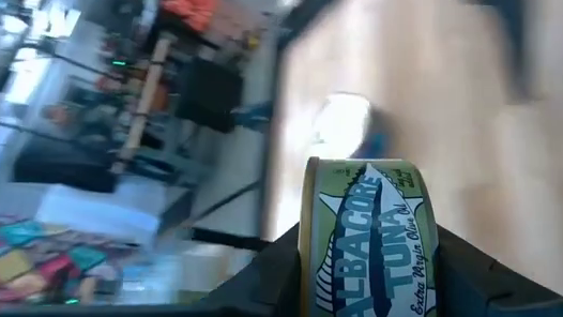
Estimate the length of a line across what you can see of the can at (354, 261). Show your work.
Physical size ~ 3.0 cm
Edges: (302, 261), (432, 261)
Size in pixels = 432 - 302 = 130 px
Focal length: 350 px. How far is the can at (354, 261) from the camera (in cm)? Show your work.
Depth = focal length * physical size / size in pixels = 350 * 3.0 / 130 = 8.1 cm
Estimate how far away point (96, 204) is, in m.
4.000
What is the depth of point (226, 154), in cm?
343.7
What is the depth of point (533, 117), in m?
0.253
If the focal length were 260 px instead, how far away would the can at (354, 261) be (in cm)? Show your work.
Depth = focal length * physical size / size in pixels = 260 * 3.0 / 130 = 6.0 cm
